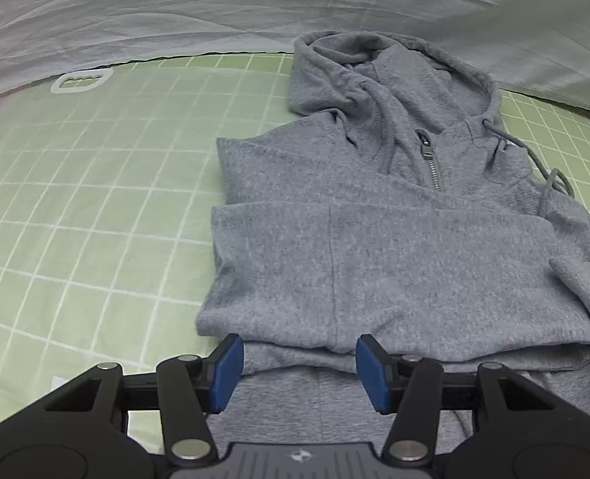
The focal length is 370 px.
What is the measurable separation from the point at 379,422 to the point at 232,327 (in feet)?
0.320

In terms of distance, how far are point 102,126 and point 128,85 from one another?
0.078 m

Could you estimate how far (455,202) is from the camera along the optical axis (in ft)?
0.884

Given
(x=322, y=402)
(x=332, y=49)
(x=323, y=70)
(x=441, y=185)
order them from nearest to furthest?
(x=322, y=402), (x=441, y=185), (x=323, y=70), (x=332, y=49)

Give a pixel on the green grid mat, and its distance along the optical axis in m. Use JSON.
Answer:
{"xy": [69, 212], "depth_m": 0.271}

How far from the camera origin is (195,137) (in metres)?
0.322

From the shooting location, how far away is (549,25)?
1.103 ft

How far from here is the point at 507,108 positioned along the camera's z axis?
390 millimetres

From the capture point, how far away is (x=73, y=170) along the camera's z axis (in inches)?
11.77

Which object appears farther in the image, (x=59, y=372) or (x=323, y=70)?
(x=323, y=70)

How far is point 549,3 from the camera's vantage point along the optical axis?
0.311 metres

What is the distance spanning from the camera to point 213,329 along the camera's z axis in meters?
0.193

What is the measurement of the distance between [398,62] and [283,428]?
0.368m

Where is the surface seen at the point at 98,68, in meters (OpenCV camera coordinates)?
(-0.266, -0.236, 0.411)

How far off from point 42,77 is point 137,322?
1.411ft

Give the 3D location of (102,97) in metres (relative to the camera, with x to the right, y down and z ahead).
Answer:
(-0.224, -0.168, 0.367)

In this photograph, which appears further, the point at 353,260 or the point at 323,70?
the point at 323,70

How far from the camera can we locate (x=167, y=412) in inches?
2.78
